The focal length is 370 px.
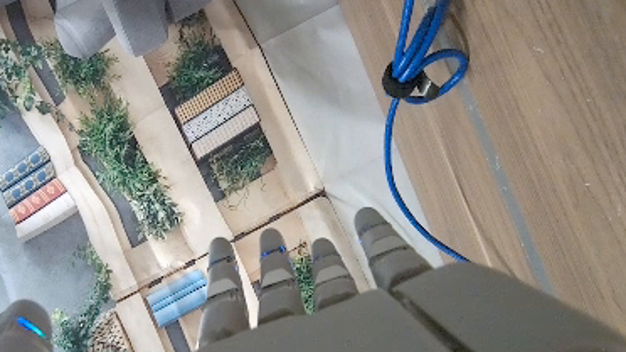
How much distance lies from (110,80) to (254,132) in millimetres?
279

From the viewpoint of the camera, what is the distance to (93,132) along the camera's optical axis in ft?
2.073

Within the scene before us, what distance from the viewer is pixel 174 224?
67.5 centimetres

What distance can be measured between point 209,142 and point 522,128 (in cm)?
46.7

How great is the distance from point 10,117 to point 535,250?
0.837 metres

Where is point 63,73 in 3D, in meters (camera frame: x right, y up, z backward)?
(-0.455, 0.178, -0.618)

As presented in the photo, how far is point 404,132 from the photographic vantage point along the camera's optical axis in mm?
608

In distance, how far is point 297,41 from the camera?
0.672 meters

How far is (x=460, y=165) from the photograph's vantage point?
1.531 feet

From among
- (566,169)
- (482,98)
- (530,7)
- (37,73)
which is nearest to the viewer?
(530,7)

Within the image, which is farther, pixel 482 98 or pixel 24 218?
pixel 24 218

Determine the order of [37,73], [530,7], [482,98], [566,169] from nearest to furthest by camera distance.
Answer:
[530,7] < [566,169] < [482,98] < [37,73]

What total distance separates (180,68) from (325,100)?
0.841 feet

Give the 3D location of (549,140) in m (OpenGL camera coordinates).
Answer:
(0.154, 0.019, -0.310)

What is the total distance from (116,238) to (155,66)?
0.310m

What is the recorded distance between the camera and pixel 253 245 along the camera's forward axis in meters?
0.685

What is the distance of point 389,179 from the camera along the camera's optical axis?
1.376ft

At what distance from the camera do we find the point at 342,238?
26.95 inches

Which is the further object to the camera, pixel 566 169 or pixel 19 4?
pixel 19 4

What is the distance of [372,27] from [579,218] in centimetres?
35.6

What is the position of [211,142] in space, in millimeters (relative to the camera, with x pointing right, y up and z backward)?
(-184, 56, -659)

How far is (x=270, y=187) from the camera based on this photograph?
26.84 inches
